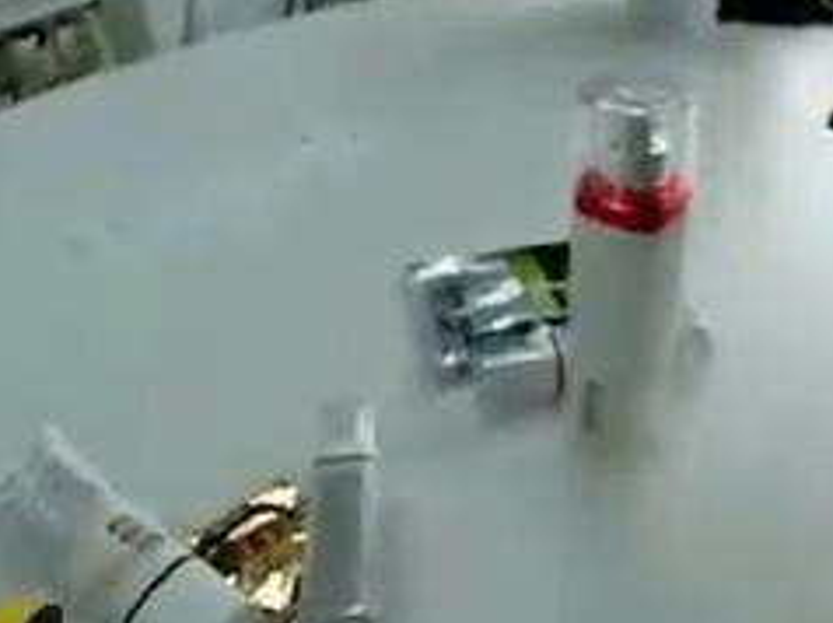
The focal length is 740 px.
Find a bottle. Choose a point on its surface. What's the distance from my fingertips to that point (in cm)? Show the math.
Where the fingertips would meet: at (446, 581), depth ≈ 12.4 cm
Bottle: at (638, 124), depth ≈ 25.0 cm
Ahead = object depth - fingertip depth = 25.0 - 12.4 = 12.6 cm
Right of the fingertips ≈ 6.5 cm
Down from the fingertips ≈ -11.0 cm
Total distance = √(ahead² + right² + down²) = √(12.6² + 6.5² + (-11.0)²) = 17.9 cm
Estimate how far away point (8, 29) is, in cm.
188.7
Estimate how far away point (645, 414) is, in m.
0.312
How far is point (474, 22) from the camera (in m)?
1.084
